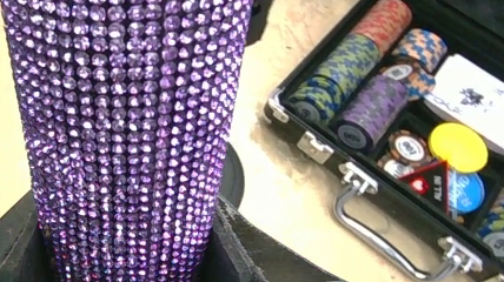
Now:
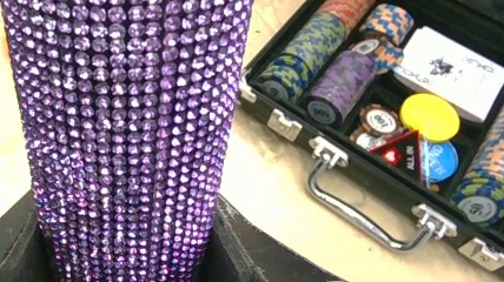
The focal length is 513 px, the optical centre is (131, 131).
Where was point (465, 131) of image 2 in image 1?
[493, 163]
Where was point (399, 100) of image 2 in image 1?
[429, 128]
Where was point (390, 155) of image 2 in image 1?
[417, 184]
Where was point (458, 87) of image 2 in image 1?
[488, 119]
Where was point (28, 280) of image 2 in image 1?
on the gripper
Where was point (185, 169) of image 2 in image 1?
on the gripper
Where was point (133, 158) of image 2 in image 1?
moved
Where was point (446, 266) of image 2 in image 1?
out of view
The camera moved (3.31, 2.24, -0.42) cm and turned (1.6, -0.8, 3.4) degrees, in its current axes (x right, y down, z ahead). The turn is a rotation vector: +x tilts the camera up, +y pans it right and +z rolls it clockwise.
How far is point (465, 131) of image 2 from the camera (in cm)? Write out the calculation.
Match in image 1: (493, 163)
Lens distortion: small
Corrected for the turn = (493, 163) rotated by (-1.6, 0.8, -3.4) degrees = (506, 156)
Disparity in x = 506 − 465 = 41 px
Pixels from centre = 506 − 131 = 375 px
Depth = (focal length × move right − pixels from centre × move ahead) / disparity = (513 × 3.31 − 375 × (-0.42)) / 41 = (1698.03 − (-157.5)) / 41 = 1855.53 / 41 = 45.3 cm
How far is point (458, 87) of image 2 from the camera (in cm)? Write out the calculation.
Match in image 1: (488, 119)
Lens distortion: small
Corrected for the turn = (488, 119) rotated by (-1.6, 0.8, -3.4) degrees = (497, 112)
Disparity in x = 497 − 458 = 39 px
Pixels from centre = 497 − 131 = 366 px
Depth = (focal length × move right − pixels from centre × move ahead) / disparity = (513 × 3.31 − 366 × (-0.42)) / 39 = (1698.03 − (-153.72)) / 39 = 1851.75 / 39 = 47.5 cm
